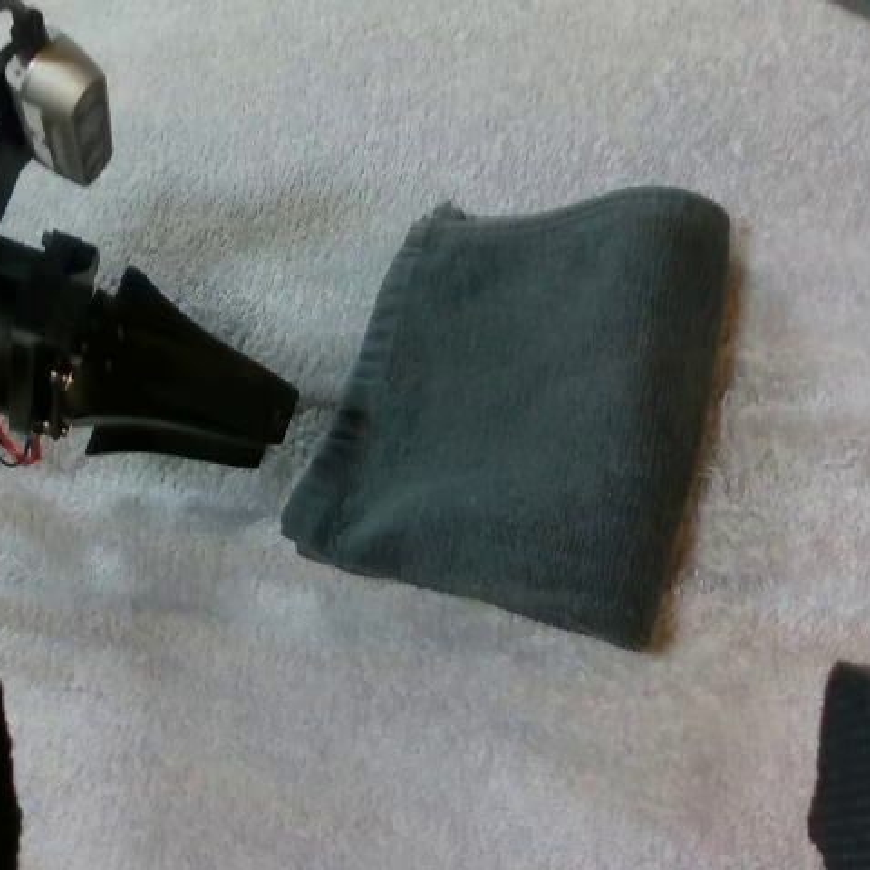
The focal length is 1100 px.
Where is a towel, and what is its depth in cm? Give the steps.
Pixel: (506, 463)
Edges: (462, 594), (569, 206)
Span in pixels = √((569 − 462)² + (594 − 206)²) = 402 px
Real span ≈ 14.5 cm
Distance from the camera = focal length × real span / span in pixels = 1100 × 14.5 / 402 = 39.7 cm
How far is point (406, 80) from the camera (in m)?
0.463
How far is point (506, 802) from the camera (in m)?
0.347
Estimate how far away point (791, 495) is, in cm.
33.5
